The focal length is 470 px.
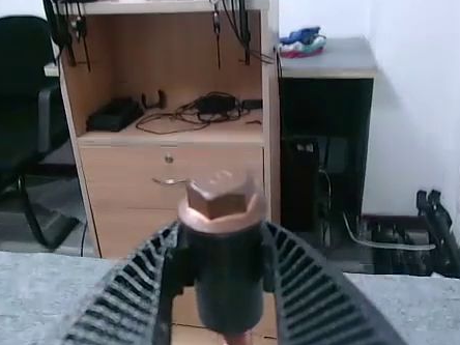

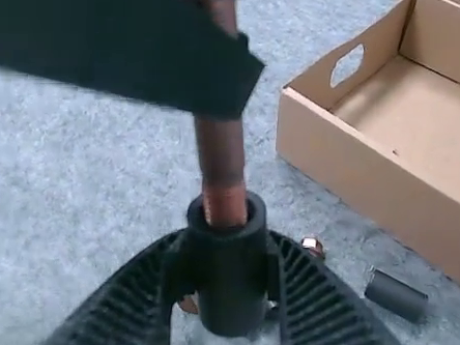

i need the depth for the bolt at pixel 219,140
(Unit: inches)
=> Approximately 4.1 inches
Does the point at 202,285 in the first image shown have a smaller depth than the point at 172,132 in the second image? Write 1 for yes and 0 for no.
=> 1
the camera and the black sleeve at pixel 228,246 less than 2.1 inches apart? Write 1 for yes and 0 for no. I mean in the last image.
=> 0
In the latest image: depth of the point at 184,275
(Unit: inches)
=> Approximately 4.7 inches
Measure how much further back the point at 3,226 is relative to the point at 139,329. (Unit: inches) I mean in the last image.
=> Approximately 9.4 inches
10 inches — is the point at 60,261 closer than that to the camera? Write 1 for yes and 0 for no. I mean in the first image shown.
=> 0
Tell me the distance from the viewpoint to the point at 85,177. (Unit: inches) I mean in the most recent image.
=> Approximately 13.9 inches
